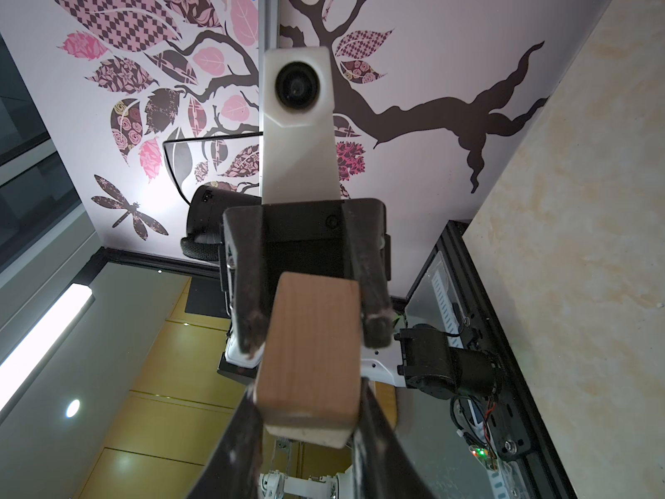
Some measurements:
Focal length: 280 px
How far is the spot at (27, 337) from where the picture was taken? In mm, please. 626 mm
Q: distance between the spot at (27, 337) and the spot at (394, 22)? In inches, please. 40.6 in
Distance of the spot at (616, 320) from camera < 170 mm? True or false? false
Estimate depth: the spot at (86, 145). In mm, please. 587 mm
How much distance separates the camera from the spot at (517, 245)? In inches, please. 18.6 in
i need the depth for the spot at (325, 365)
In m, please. 0.082 m
